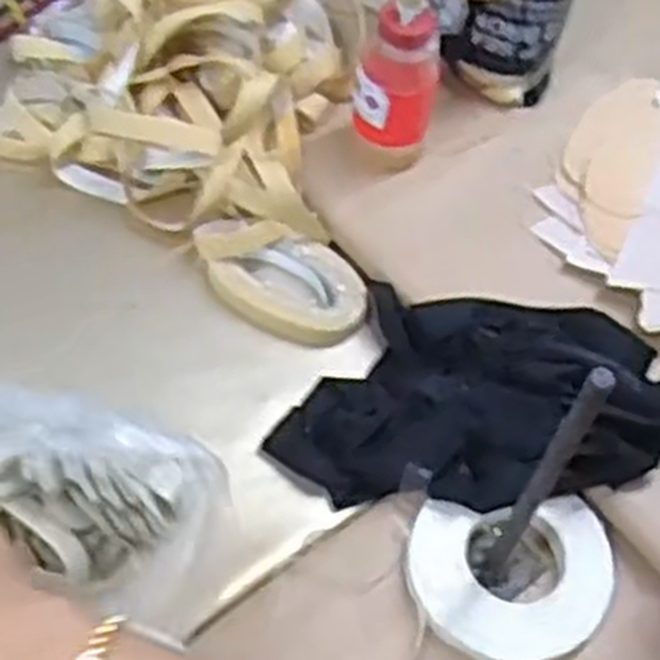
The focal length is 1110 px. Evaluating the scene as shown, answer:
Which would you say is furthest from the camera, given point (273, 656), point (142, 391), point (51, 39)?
point (51, 39)

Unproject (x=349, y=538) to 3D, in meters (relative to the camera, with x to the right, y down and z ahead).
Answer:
(0.012, 0.122, 0.648)

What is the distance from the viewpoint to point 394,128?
0.721m

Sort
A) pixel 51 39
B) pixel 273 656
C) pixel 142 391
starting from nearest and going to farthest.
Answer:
1. pixel 273 656
2. pixel 142 391
3. pixel 51 39

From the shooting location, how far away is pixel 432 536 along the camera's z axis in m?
0.633

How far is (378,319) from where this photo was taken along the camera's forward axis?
2.359 ft

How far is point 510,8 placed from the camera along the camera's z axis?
29.14 inches

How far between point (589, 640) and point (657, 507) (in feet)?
0.294

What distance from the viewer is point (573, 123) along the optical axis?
788 millimetres

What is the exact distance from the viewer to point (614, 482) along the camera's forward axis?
2.123 feet

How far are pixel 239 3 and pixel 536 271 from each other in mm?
280

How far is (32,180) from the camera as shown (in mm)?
772

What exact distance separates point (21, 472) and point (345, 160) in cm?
36.6

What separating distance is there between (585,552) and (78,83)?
1.531ft

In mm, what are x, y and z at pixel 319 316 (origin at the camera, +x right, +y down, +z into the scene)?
(-7, -8, 712)

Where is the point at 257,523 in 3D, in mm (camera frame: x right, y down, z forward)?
(-43, 114, 651)

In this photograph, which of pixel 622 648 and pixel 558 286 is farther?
pixel 558 286

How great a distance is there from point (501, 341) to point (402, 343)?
65 millimetres

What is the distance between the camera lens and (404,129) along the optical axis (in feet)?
2.387

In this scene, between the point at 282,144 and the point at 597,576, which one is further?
the point at 282,144

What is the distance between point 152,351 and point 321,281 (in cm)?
11.9

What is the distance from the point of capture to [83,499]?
480 mm

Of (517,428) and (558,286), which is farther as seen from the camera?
(558,286)
